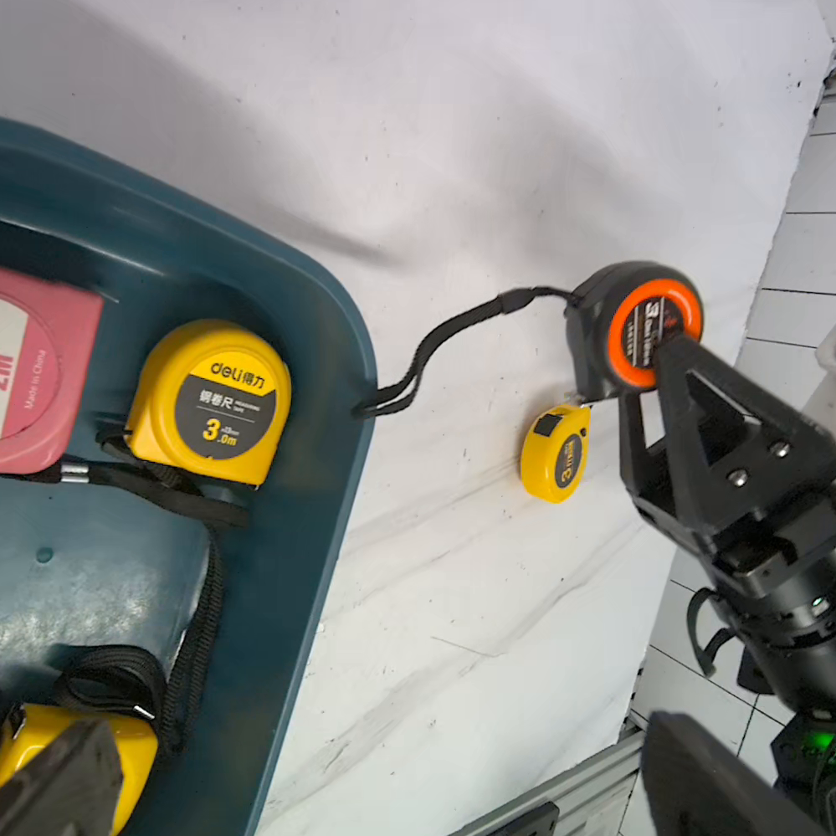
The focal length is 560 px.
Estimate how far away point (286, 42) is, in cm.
21.7
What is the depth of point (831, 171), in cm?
59.0
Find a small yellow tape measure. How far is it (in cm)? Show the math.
Pixel: (556, 437)
Edges: (547, 500), (561, 406)
Span in pixels = sqrt((561 - 547)^2 + (500 - 406)^2) = 95 px
Physical span: about 5.9 cm
Depth = focal length * physical span / span in pixels = 560 * 5.9 / 95 = 34.8 cm
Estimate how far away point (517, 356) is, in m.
0.359
